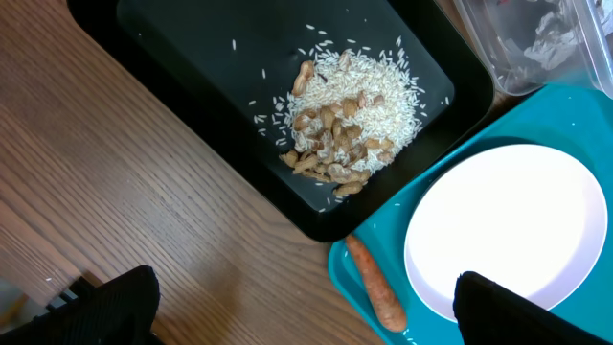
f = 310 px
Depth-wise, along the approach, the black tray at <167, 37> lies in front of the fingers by 19.8 centimeters.
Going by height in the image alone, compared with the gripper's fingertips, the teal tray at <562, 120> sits higher.
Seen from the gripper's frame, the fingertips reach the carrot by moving 7.5 centimeters to the right, 16.7 centimeters down and 13.8 centimeters forward.
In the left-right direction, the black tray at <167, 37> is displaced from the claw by 11.2 centimeters to the left.
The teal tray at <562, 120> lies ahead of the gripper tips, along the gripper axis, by 19.6 centimeters.
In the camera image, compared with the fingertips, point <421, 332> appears lower.
